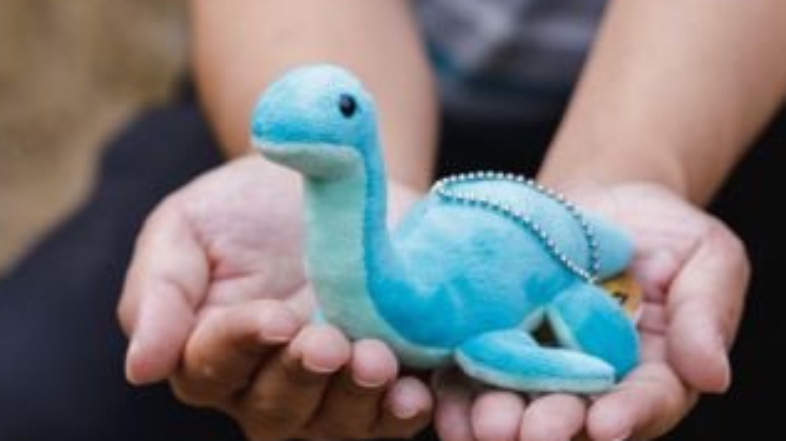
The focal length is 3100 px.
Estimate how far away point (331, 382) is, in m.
0.879
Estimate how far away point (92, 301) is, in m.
1.103
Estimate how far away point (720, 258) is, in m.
0.928
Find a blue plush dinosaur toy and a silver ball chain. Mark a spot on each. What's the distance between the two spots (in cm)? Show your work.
Blue plush dinosaur toy: at (445, 253), depth ≈ 89.3 cm
Silver ball chain: at (524, 219), depth ≈ 90.0 cm
Gap across the image ≈ 2.5 cm
Depth gap = 90.0 - 89.3 = 0.7 cm
Total distance = sqrt(gap across the image^2 + depth gap^2) = sqrt(2.5^2 + 0.7^2) = 2.6 cm
